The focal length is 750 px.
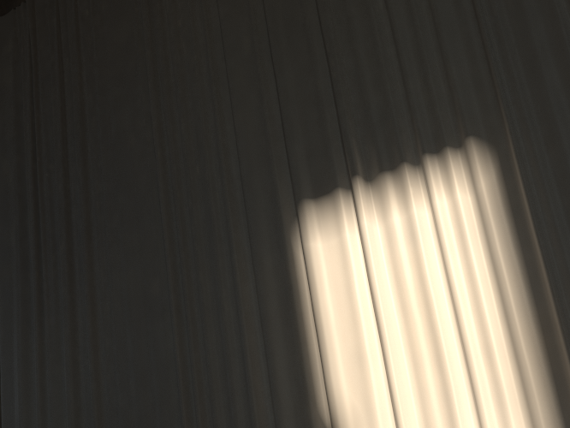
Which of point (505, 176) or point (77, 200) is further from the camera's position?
point (77, 200)

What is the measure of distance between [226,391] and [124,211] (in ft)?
8.04

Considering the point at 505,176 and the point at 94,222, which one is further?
the point at 94,222

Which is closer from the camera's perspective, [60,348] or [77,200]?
[60,348]

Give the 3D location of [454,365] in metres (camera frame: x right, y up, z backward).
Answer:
(1.36, -1.21, -6.02)

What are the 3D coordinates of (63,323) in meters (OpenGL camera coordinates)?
(-2.46, -1.20, -8.19)

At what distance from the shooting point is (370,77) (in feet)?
23.8

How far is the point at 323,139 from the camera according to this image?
7.26m

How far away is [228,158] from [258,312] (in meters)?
1.67

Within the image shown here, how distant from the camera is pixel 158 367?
740 centimetres

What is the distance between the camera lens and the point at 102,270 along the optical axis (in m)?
8.20

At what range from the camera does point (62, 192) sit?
8.82m

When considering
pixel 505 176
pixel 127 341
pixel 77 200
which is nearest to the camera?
pixel 505 176

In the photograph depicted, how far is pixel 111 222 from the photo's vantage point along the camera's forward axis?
8328 mm

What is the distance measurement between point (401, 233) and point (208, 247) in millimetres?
2050

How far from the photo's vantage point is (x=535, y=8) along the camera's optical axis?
665 cm

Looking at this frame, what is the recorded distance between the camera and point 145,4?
902 centimetres

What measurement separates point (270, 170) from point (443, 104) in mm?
1730

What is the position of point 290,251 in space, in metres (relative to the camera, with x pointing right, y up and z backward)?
(0.05, -0.35, -7.07)

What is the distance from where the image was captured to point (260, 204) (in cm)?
741

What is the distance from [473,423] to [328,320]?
1536 millimetres

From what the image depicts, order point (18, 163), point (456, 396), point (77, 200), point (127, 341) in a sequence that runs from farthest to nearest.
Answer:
point (18, 163)
point (77, 200)
point (127, 341)
point (456, 396)

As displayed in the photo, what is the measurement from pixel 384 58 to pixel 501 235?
207cm
